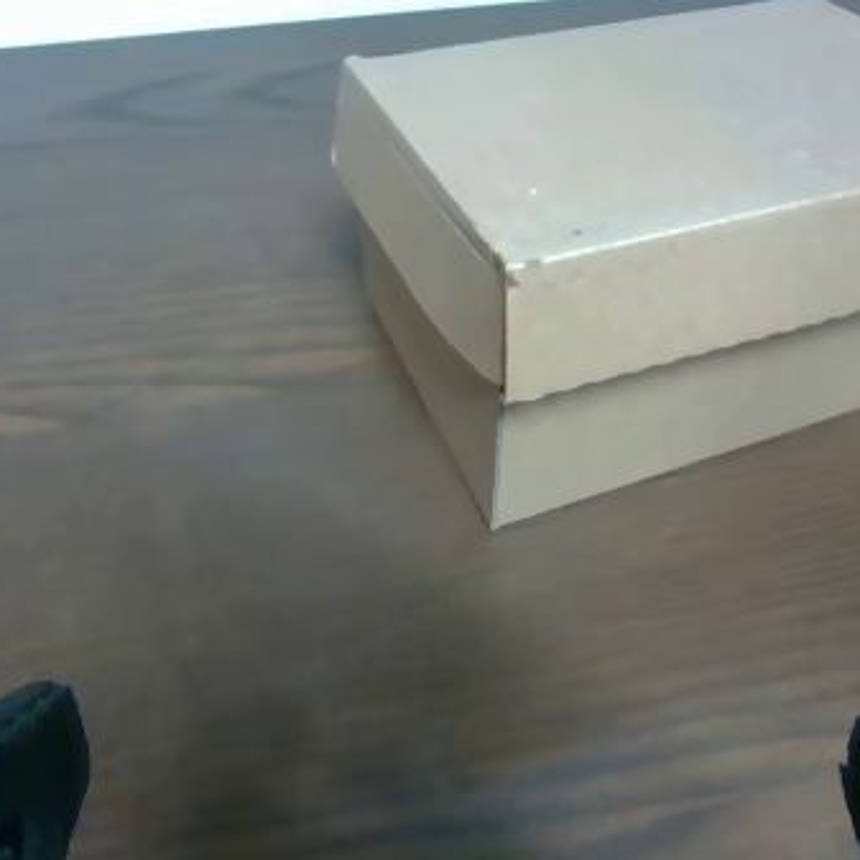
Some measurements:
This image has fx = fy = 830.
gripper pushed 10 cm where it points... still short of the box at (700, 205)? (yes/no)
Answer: Yes.
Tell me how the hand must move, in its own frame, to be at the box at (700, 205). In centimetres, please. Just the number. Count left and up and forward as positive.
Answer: (-6, 3, 15)
